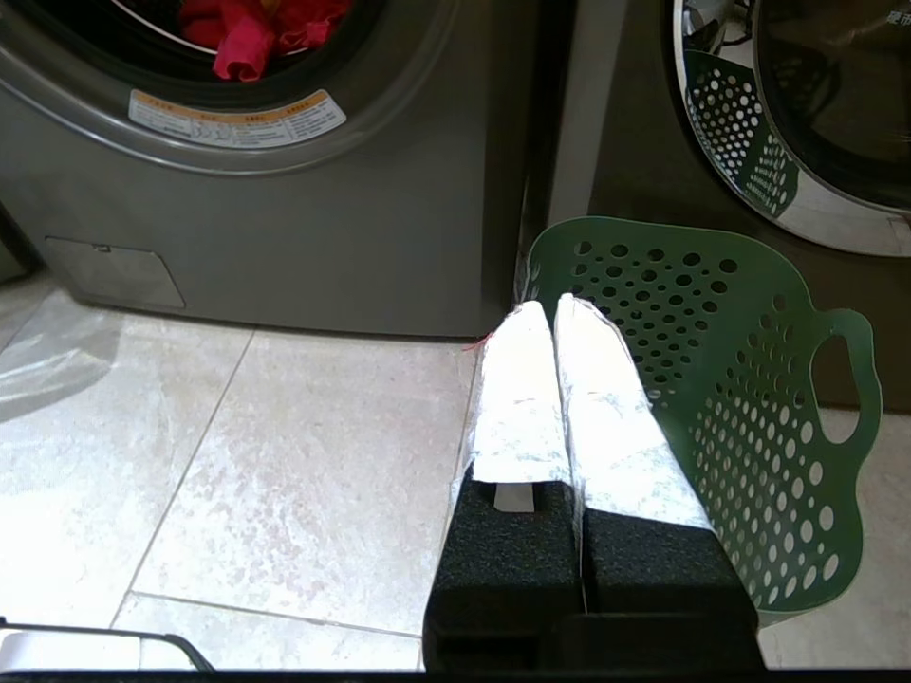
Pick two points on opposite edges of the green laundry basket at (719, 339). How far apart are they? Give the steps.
Physical span ≈ 35.4 cm
Edges: (634, 222), (862, 535)
Span in the image = √((862 − 634)² + (535 − 222)²) = 387 px
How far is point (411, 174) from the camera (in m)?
0.691
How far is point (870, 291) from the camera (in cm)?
69.5
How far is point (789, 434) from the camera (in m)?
0.578
